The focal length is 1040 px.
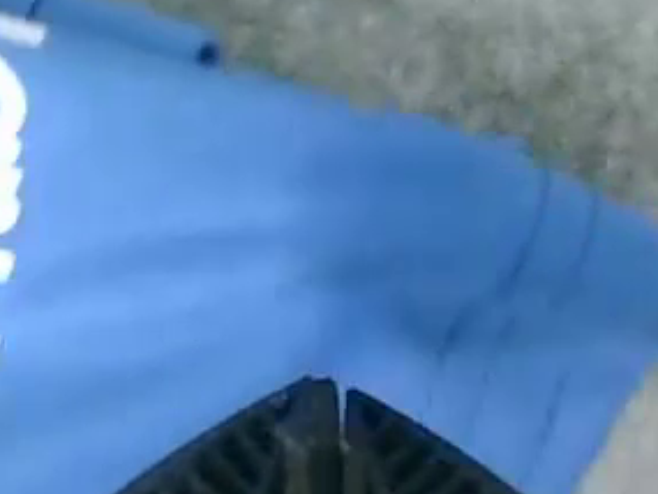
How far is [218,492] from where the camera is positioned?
0.366ft

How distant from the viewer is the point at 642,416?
0.156 metres

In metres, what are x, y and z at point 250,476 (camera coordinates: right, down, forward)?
(-0.009, 0.025, 0.116)

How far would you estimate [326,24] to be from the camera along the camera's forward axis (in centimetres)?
13.9

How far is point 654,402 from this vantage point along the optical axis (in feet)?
0.510

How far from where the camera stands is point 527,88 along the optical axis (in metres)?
0.140

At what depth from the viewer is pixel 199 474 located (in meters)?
0.114

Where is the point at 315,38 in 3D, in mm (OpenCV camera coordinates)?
(-2, -28, 139)

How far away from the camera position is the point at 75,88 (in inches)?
5.06

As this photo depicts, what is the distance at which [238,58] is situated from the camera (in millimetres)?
141

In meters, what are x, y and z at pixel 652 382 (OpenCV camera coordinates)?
(0.049, 0.020, 0.154)

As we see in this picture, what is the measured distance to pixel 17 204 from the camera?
13.4cm
